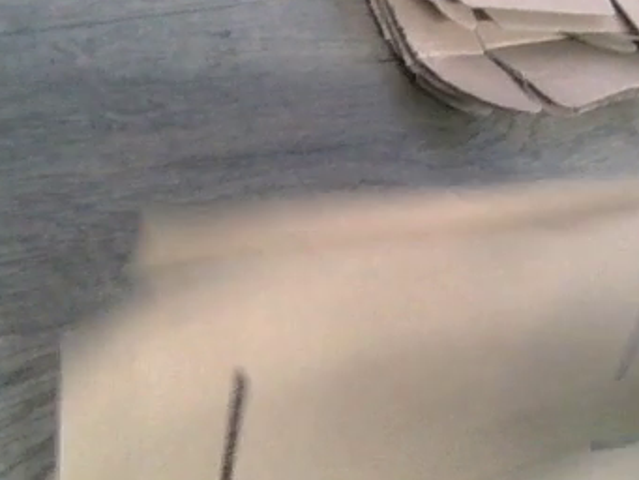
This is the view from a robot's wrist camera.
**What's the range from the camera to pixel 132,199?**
Roughly 30.1 cm

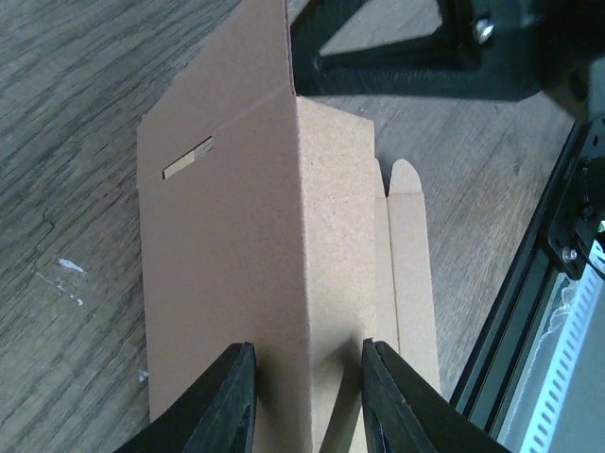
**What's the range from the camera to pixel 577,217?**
Roughly 37.0 cm

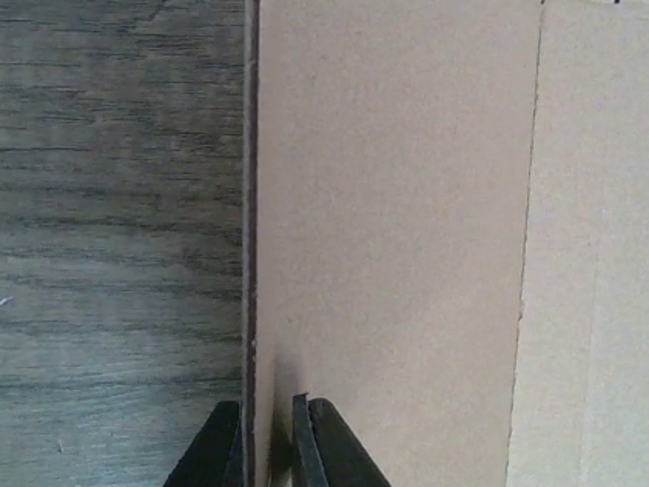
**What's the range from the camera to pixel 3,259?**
Roughly 15.3 cm

